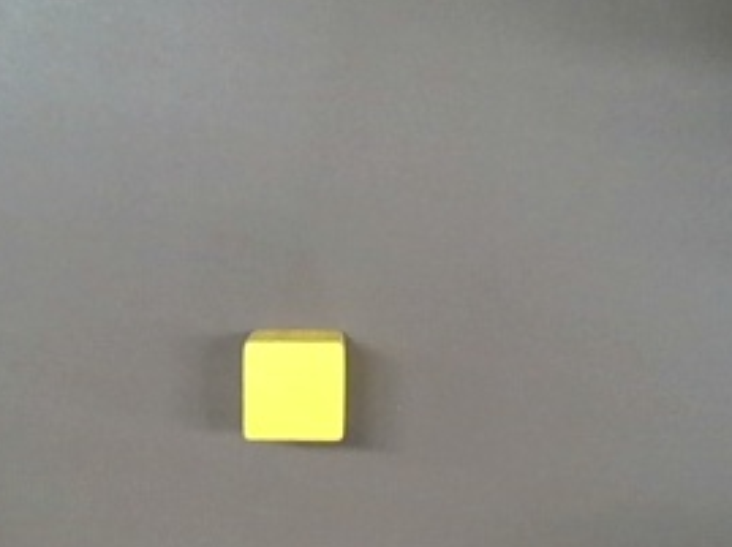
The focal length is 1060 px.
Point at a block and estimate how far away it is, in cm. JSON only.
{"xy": [292, 385], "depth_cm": 51.8}
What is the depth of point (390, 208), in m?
0.553
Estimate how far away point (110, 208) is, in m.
0.567
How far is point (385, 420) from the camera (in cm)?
56.6
